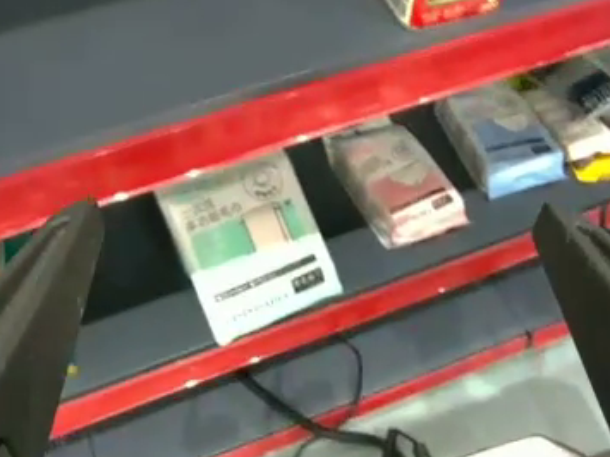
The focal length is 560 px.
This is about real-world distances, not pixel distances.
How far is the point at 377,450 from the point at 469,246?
53.8 centimetres

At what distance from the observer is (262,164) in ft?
2.29

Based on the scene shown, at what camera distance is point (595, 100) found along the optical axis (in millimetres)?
807

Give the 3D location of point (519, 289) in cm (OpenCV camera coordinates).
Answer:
(42.7, 12.2, 115.1)

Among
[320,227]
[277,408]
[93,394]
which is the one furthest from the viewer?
[277,408]

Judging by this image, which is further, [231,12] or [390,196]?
[390,196]

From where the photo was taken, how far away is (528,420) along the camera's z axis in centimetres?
116.6

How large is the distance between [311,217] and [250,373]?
1.403 feet

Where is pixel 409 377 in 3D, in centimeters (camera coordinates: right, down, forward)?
(19.1, 27.6, 105.6)

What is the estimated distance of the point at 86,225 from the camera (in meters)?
0.12

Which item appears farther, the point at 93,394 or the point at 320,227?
the point at 320,227

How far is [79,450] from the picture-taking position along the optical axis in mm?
925

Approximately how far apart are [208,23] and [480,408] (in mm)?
1005

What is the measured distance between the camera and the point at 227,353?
67.7 cm

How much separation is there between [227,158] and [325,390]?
731 millimetres

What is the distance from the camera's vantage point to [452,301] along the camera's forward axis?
1123 mm

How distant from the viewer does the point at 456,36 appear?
0.39 m

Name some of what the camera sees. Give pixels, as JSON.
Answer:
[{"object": "cable", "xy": [318, 428]}]
